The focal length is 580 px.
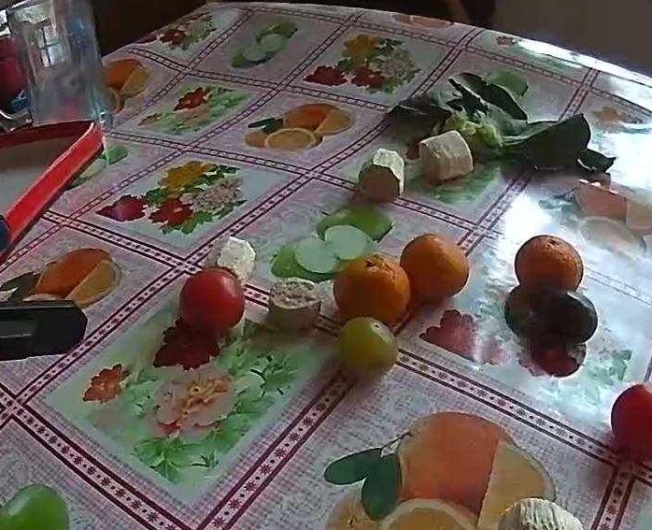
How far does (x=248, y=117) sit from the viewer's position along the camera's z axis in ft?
1.65

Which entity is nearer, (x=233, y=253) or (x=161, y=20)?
(x=233, y=253)

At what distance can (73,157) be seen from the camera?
422 millimetres

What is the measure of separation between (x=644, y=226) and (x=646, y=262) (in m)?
0.04

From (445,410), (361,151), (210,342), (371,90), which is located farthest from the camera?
(371,90)

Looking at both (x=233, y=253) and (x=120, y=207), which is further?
(x=120, y=207)

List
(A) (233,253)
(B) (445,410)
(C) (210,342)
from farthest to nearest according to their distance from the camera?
1. (A) (233,253)
2. (C) (210,342)
3. (B) (445,410)

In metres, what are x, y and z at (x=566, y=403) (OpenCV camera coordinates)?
(0.106, 0.057, 0.233)

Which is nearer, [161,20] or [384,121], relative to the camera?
[384,121]

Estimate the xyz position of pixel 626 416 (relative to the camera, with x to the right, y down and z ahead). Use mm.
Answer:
(122, 55, 204)

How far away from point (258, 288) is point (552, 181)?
226mm

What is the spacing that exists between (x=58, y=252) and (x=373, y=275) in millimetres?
214

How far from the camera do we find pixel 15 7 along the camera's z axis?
1.467 feet

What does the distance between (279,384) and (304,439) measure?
3.2cm

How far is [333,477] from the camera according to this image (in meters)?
0.21

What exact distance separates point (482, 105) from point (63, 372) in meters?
0.35

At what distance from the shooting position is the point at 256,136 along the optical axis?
18.52 inches

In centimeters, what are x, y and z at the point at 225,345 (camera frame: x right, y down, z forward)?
(-4.8, 3.7, 26.9)

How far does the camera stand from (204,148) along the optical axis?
462 millimetres

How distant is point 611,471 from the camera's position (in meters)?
0.20

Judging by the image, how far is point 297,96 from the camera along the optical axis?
1.708 ft

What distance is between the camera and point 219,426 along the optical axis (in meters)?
0.23

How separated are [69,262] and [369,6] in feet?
5.78
